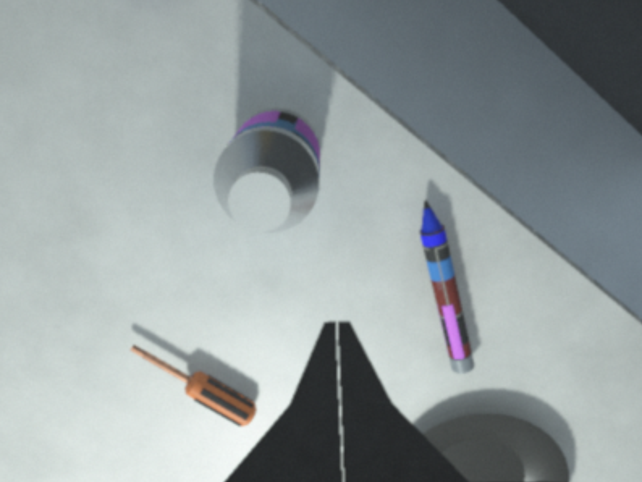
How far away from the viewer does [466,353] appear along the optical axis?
43.2cm

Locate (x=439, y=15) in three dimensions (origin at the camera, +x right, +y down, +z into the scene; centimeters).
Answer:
(24.3, -46.3, 120.3)

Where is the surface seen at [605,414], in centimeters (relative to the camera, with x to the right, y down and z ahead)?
(23.0, 14.0, 47.0)

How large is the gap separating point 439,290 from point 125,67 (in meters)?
0.26

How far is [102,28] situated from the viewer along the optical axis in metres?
0.37

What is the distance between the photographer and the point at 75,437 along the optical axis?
481 mm

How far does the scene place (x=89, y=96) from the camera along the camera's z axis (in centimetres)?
38.5

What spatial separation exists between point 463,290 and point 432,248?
52 mm

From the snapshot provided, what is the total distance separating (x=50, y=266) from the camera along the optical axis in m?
0.43

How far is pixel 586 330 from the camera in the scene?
1.455ft

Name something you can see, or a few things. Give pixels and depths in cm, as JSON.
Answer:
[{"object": "bottle", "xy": [269, 172], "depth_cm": 28.4}, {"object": "marker", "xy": [445, 291], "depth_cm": 41.3}, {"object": "screwdriver", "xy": [209, 392], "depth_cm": 44.2}]

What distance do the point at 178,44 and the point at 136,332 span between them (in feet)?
0.69

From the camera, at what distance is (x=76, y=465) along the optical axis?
491mm

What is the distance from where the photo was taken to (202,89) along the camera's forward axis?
383mm
